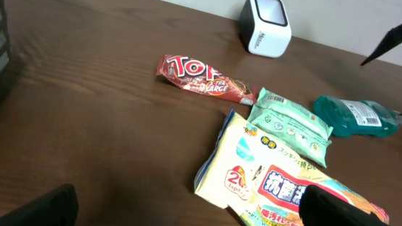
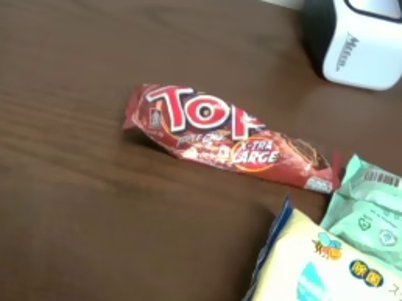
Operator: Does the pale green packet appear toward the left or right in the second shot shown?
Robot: Right.
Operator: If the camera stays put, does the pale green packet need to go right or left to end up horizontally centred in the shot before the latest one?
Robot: Left.
